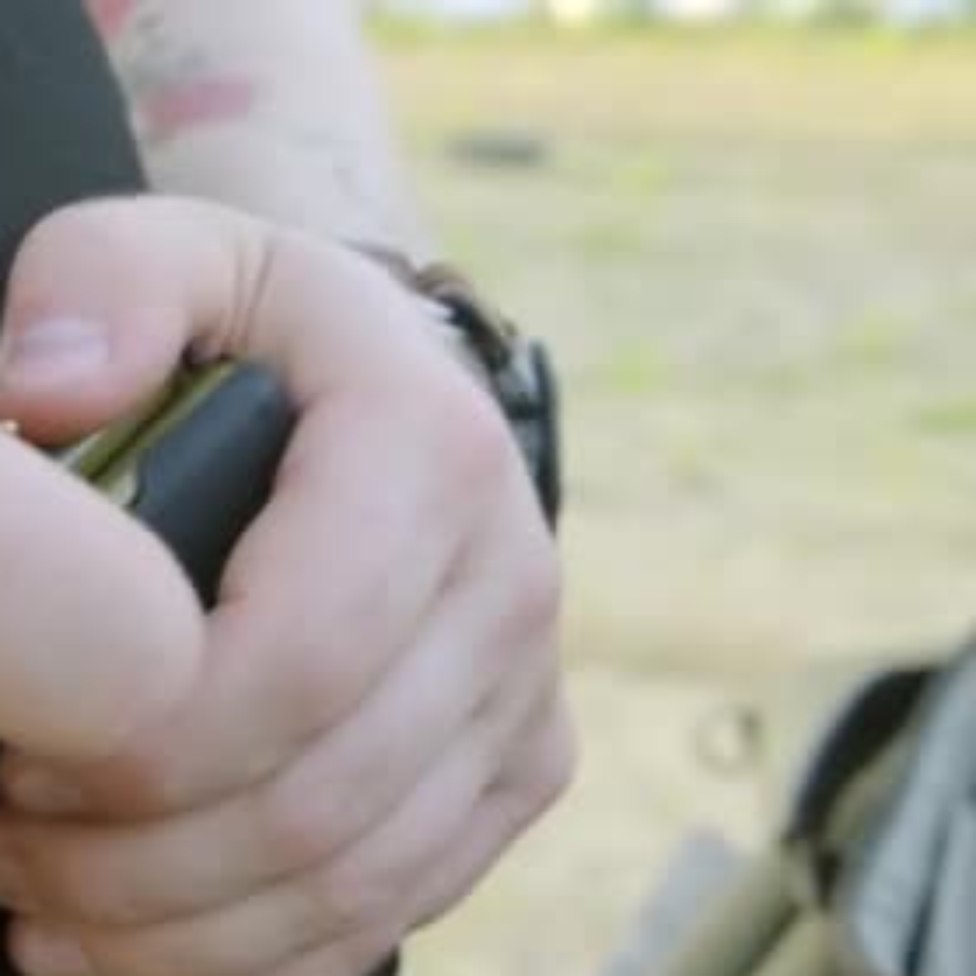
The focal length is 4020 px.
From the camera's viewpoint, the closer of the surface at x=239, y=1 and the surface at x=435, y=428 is the surface at x=435, y=428.
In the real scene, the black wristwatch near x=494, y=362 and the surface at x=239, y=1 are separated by 7.9 cm, point to point.
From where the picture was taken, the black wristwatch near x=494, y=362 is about 60.8 cm away.
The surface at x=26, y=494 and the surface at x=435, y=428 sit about 9.9 cm from each other.
